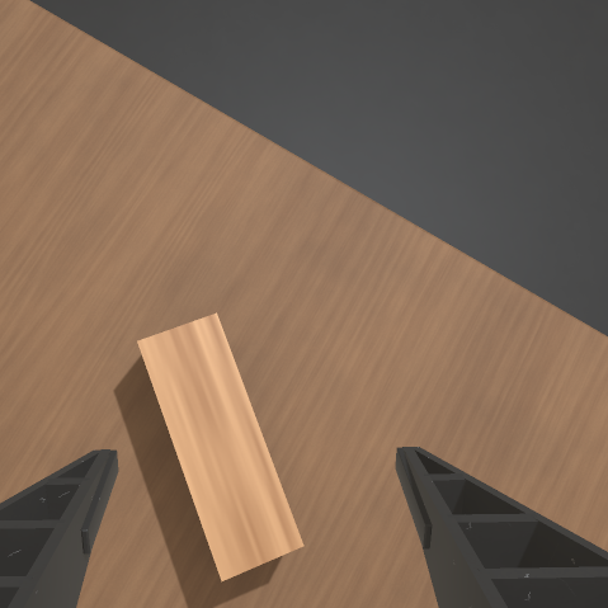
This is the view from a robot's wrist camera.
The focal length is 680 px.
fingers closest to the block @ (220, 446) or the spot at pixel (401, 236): block @ (220, 446)
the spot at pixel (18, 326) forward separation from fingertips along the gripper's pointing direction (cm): 18.4
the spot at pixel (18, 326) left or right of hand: left
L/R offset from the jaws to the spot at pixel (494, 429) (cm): right by 12.6
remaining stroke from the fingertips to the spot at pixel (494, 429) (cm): 17.5
